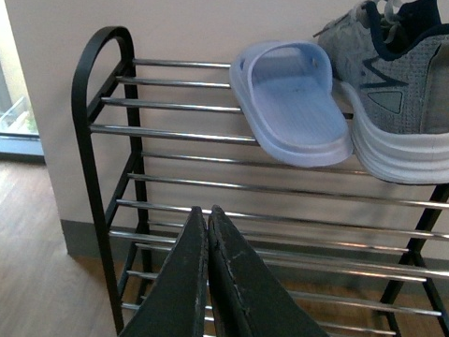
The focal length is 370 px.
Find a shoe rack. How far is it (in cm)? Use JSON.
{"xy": [102, 130], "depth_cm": 38.2}
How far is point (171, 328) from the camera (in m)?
0.060
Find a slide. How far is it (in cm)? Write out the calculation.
Pixel: (289, 100)
Opposite edges: (246, 118), (332, 93)
Size in the image = √((332 − 246)² + (118 − 93)²) = 90 px
True size ≈ 9.2 cm
Depth = focal length × true size / size in the image = 370 × 9.2 / 90 = 37.8 cm
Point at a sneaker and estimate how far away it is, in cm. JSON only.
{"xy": [400, 93], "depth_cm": 26.2}
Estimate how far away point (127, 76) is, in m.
0.508
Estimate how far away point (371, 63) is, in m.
0.295
